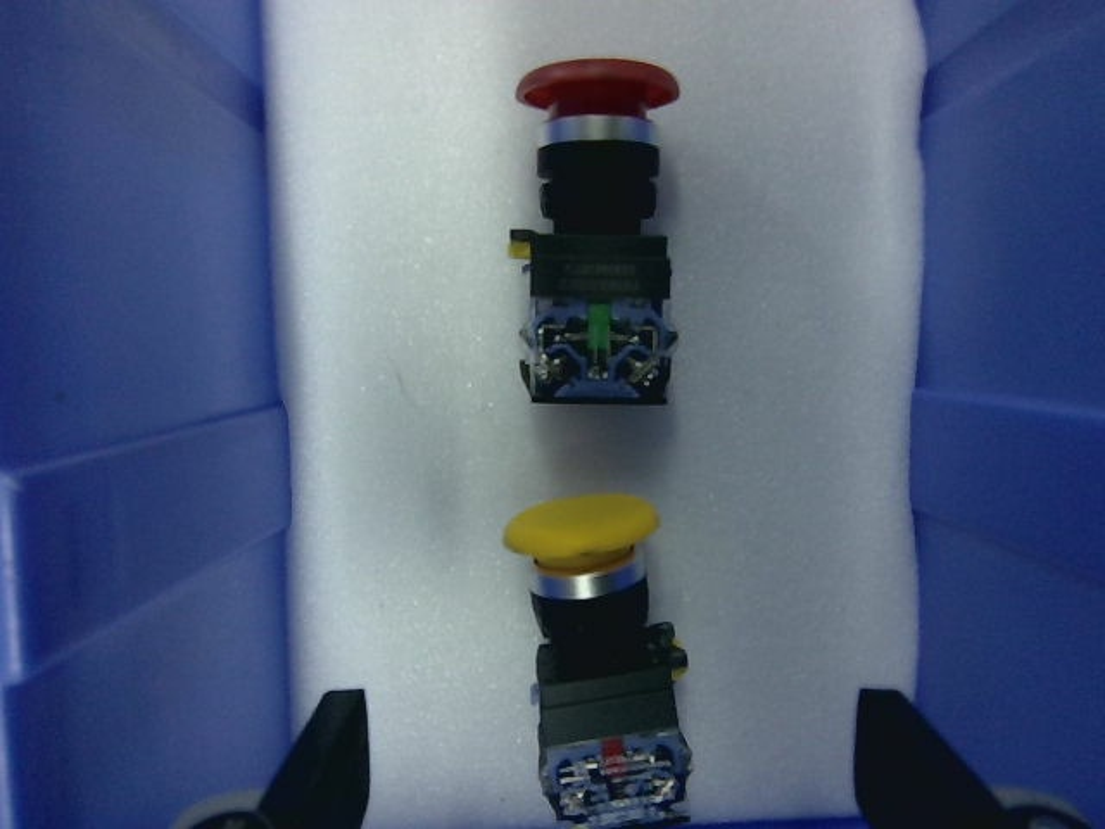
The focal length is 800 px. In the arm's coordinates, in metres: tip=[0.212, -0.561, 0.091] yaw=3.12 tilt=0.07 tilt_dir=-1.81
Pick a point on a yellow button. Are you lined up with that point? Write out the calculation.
Yellow button: pixel (574, 534)
Going straight down, the gripper lands at: (608, 652)
Error right in the image ~ -0.008 m
Error up in the image ~ 0.028 m
Image right, in the arm's axes = (cos(yaw), sin(yaw)) = (cos(3.12), sin(3.12)) = (-1.000, 0.022)
Image up, in the arm's axes = (-sin(yaw), cos(yaw)) = (-0.022, -1.000)
Move = error right * image right + error up * image up = -0.008 * (-1.000, 0.022) + 0.028 * (-0.022, -1.000) = (0.007, -0.028) m
Target = tip + move = (0.212, -0.561) + (0.007, -0.028) = (0.219, -0.589) m
Length of the move = sqrt(0.007**2 + (-0.028)**2) = 0.029 m
Lined up (within 0.02 m)? 0.029 >= 0.02, so no
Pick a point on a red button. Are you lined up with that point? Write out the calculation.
Red button: pixel (593, 85)
Going straight down, the gripper lands at: (608, 652)
Error right in the image ~ -0.002 m
Error up in the image ~ 0.130 m
Image right, in the arm's axes = (cos(yaw), sin(yaw)) = (cos(3.12), sin(3.12)) = (-1.000, 0.022)
Image up, in the arm's axes = (-sin(yaw), cos(yaw)) = (-0.022, -1.000)
Move = error right * image right + error up * image up = -0.002 * (-1.000, 0.022) + 0.130 * (-0.022, -1.000) = (-0.001, -0.130) m
Target = tip + move = (0.212, -0.561) + (-0.001, -0.130) = (0.211, -0.691) m
Length of the move = sqrt((-0.001)**2 + (-0.130)**2) = 0.130 m
Lined up (within 0.02 m)? 0.130 >= 0.02, so no
